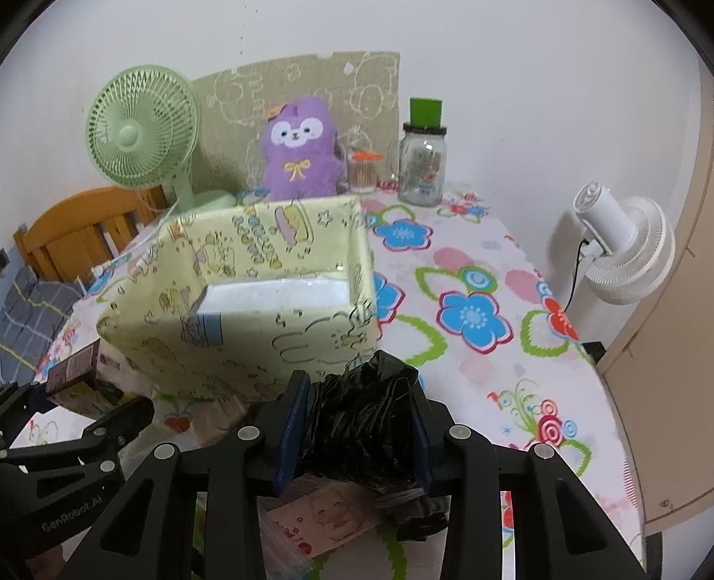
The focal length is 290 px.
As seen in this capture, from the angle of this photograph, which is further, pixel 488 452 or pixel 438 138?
pixel 438 138

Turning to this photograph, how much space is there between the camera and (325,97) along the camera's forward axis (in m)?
0.461

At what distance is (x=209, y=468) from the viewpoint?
0.058m

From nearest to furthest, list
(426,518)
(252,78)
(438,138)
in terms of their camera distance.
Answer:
(426,518)
(438,138)
(252,78)

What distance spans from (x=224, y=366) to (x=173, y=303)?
0.124 m

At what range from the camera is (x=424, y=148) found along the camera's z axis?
405 millimetres

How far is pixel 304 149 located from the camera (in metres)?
0.427

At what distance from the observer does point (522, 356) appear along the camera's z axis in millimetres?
228

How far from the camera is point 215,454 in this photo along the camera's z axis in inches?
2.33

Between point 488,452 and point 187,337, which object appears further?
point 187,337

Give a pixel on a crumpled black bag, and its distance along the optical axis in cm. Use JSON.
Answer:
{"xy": [364, 419], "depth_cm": 9.5}

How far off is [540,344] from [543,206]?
0.526m

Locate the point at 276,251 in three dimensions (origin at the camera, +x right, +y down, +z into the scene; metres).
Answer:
(-0.081, -0.040, 0.279)

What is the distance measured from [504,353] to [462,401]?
0.069 metres

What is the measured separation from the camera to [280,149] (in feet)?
1.410

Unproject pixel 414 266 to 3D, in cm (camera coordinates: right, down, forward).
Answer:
(6.9, -2.9, 33.5)

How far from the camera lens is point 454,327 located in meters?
0.259

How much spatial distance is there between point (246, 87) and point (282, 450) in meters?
0.615
